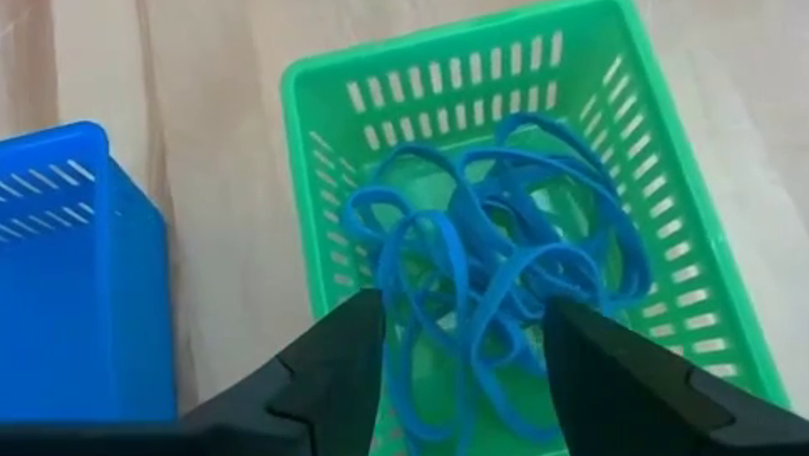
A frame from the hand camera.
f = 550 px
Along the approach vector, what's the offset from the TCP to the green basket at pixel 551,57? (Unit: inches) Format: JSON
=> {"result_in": 3.9}
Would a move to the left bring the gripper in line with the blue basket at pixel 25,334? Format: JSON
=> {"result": true}
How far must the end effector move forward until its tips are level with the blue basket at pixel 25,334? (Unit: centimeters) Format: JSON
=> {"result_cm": 8.9}
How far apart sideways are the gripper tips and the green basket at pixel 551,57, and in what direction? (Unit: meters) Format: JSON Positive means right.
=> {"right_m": 0.035}
